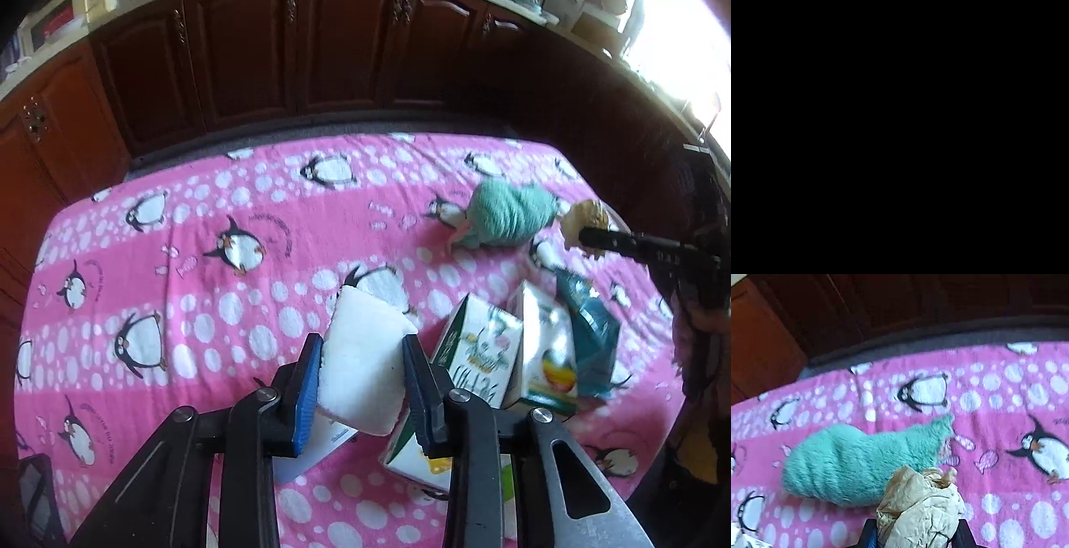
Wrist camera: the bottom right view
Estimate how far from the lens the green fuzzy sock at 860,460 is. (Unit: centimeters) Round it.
Somewhere near 16 centimeters.
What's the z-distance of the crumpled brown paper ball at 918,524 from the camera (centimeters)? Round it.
About 9 centimeters.
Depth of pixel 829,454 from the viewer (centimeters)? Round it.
Depth: 17 centimeters.
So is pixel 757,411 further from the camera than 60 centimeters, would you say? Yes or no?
no
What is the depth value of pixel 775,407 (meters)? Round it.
Its depth is about 0.33 meters.
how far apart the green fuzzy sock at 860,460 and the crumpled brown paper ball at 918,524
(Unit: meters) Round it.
~0.08 meters
